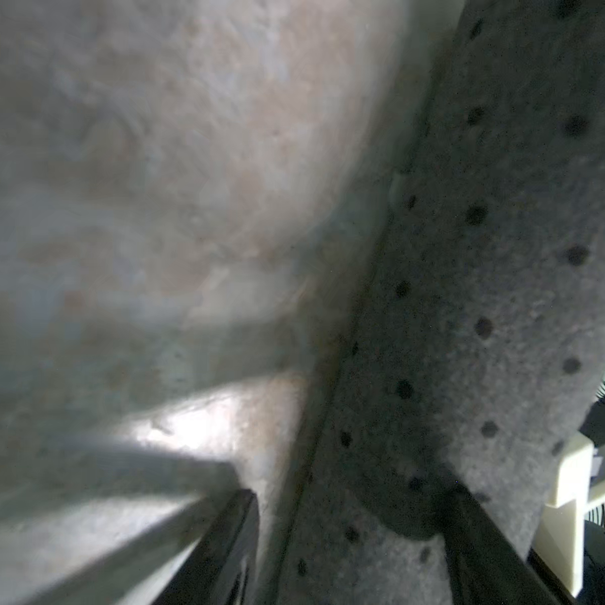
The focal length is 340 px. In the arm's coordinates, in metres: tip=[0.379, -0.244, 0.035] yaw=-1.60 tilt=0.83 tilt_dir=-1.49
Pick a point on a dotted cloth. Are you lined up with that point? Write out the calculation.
Dotted cloth: at (554, 173)
Spot straight below the gripper: (350, 496)
Offset right in the picture ≈ 0.036 m
Offset up in the picture ≈ 0.079 m
Picture right, in the arm's axes = (cos(yaw), sin(yaw)) = (cos(-1.60), sin(-1.60)) = (-0.029, -1.000)
Picture up, in the arm's axes = (-sin(yaw), cos(yaw)) = (1.000, -0.029)
Move = offset right × picture right + offset up × picture up = 0.036 × (-0.029, -1.000) + 0.079 × (1.000, -0.029) = (0.078, -0.038) m
Goal = tip + move = (0.379, -0.244) + (0.078, -0.038) = (0.457, -0.282) m
Distance to move = √(0.078² + (-0.038)²) = 0.087 m
Lined up (within 0.02 m)? 0.087 ≥ 0.02, so no
